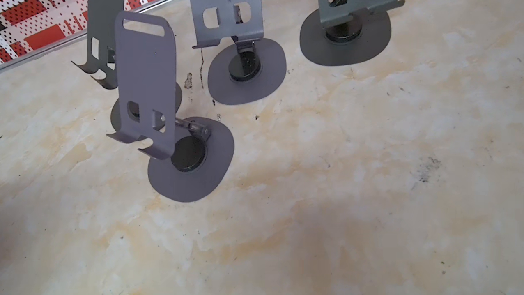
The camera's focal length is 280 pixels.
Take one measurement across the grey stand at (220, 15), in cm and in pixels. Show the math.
True size ≈ 5.8 cm
Opposite edges: (193, 22), (261, 6)
Apparent size = √((261 - 193)² + (22 - 6)²) = 70 px
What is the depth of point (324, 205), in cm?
20.6
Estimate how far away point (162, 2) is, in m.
0.42
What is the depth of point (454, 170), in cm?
19.1
